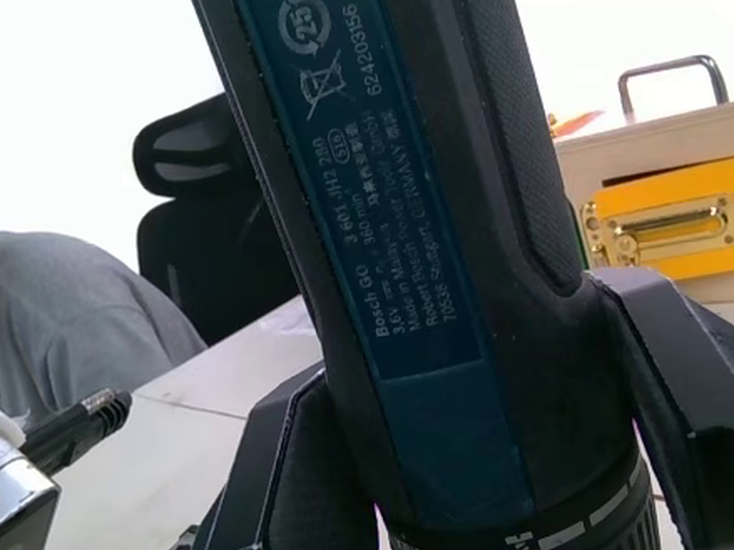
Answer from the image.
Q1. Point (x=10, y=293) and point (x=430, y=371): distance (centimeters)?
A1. approx. 100 centimeters

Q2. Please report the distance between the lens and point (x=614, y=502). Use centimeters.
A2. approx. 8 centimeters

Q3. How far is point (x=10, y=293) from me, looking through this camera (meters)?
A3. approx. 0.94 meters

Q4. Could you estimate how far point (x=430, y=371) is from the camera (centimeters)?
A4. approx. 7 centimeters

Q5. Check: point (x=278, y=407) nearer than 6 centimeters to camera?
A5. no

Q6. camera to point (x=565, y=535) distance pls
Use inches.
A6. approx. 3 inches

